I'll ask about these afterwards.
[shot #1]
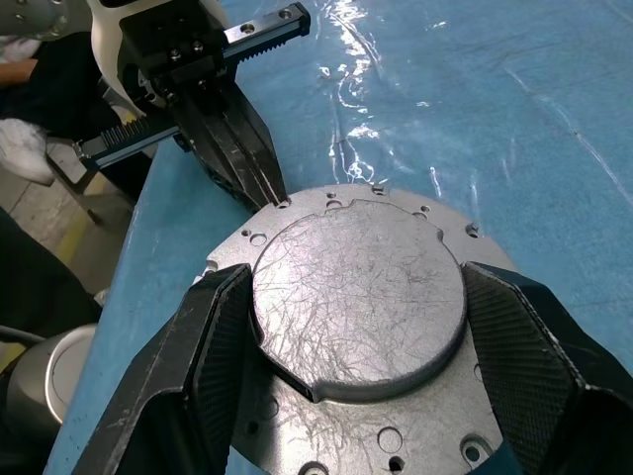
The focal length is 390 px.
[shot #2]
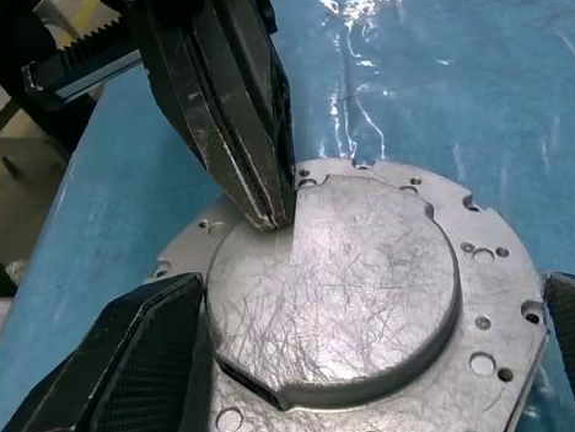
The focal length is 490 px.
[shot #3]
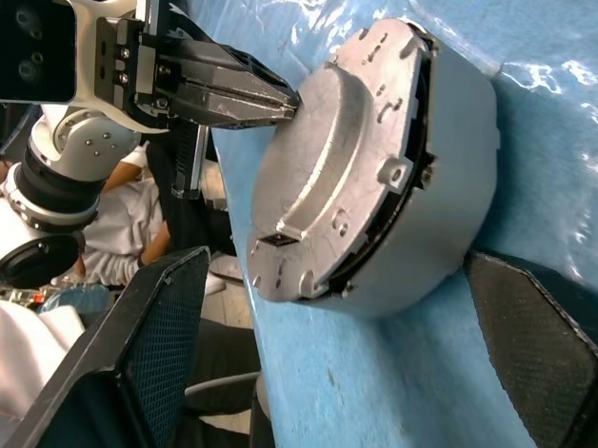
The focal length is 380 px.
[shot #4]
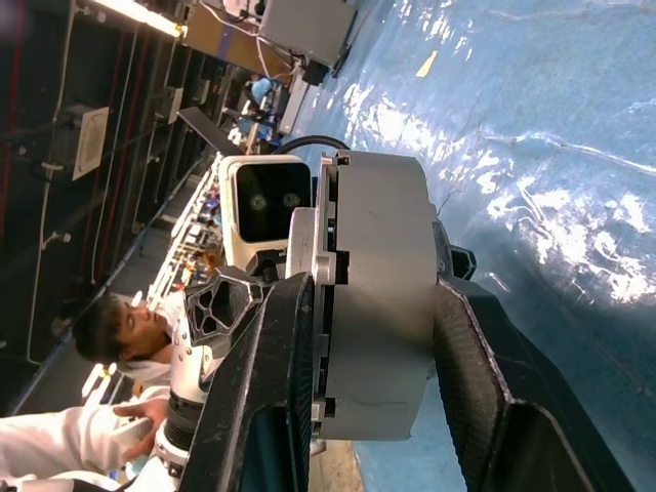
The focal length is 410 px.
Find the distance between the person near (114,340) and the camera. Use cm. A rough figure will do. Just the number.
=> 99
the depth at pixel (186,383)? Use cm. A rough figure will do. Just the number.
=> 29
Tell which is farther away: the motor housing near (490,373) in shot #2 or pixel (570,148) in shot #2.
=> pixel (570,148) in shot #2
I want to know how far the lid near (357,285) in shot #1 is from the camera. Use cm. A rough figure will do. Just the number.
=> 10
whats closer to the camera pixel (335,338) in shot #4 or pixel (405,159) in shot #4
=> pixel (335,338) in shot #4
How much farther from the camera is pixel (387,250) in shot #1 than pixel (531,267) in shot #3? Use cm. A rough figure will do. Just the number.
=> 3
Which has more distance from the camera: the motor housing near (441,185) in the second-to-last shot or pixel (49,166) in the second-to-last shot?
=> pixel (49,166) in the second-to-last shot
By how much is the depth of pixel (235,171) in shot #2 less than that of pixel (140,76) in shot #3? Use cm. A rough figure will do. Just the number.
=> 3
